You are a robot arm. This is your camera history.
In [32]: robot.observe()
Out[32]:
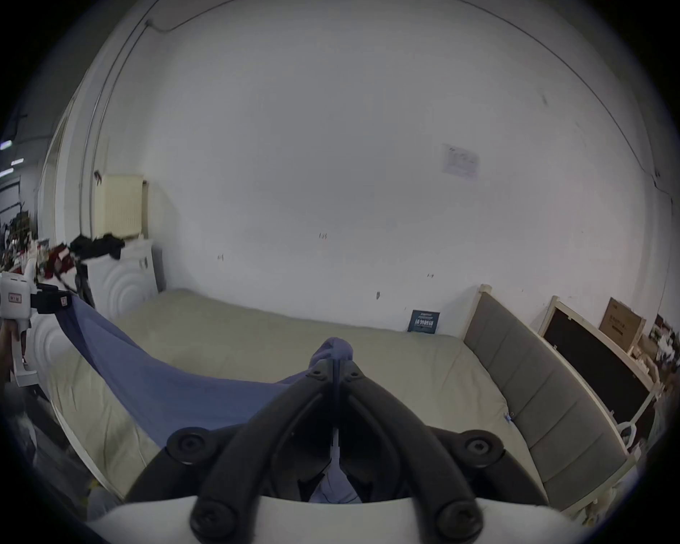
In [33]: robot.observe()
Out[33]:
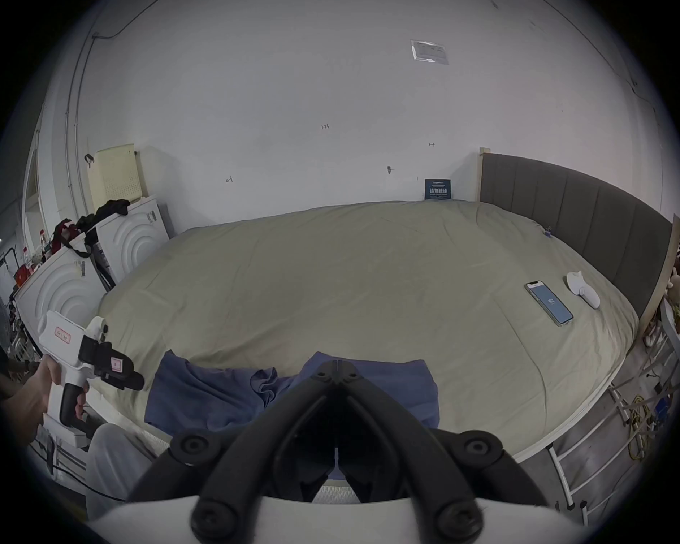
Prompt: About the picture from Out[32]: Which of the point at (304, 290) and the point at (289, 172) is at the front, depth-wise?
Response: the point at (289, 172)

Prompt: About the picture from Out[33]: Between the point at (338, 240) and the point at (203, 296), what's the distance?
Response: 43.5cm

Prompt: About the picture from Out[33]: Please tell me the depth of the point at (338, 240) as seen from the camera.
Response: 65.6cm

